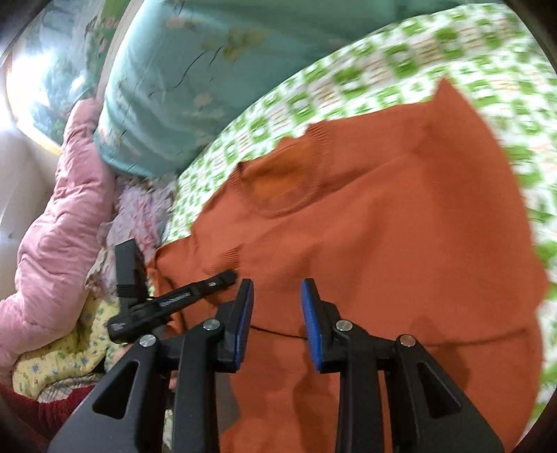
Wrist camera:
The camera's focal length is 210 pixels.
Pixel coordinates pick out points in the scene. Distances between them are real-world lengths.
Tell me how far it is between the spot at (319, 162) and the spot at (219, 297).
Around 207 mm, point to point.
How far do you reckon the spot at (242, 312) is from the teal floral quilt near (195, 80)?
366 mm or so.
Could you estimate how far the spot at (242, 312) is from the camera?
Close to 88 mm.
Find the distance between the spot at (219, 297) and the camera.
Looks like 261 mm.
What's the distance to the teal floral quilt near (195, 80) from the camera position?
278 mm, roughly.
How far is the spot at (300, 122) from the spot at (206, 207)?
Close to 220 mm.
